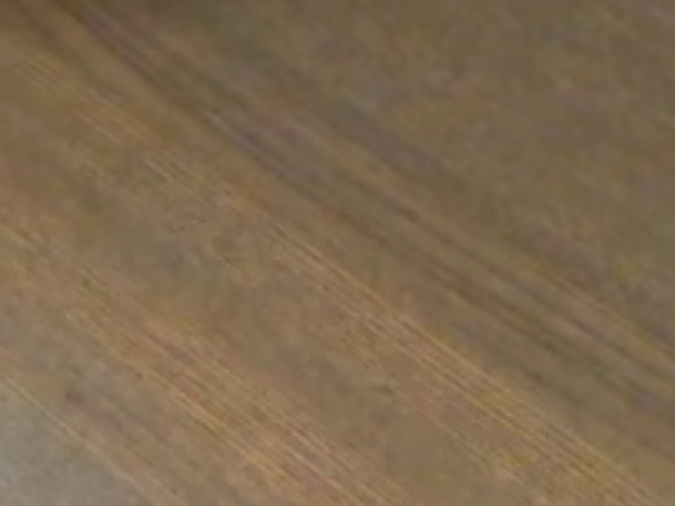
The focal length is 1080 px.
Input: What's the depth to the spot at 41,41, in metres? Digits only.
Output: 0.374
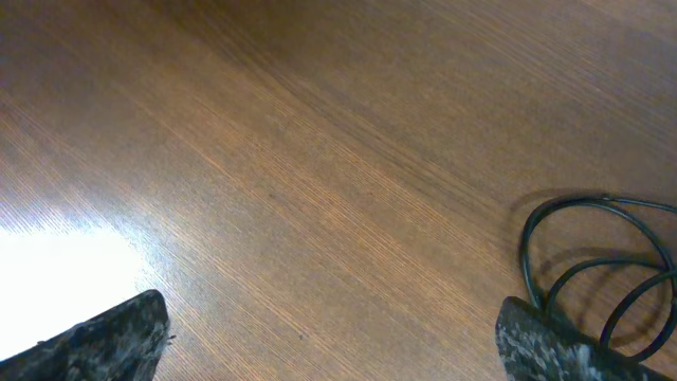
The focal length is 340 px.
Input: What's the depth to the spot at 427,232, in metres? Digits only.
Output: 0.322
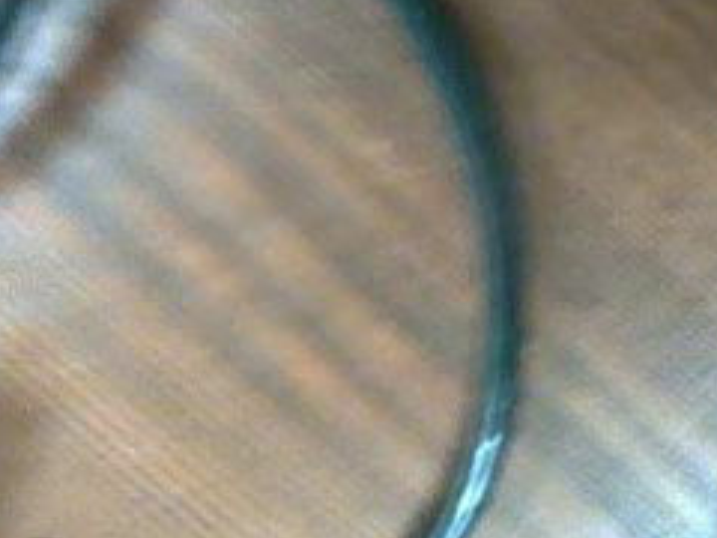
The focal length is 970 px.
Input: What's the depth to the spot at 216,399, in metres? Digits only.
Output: 0.142
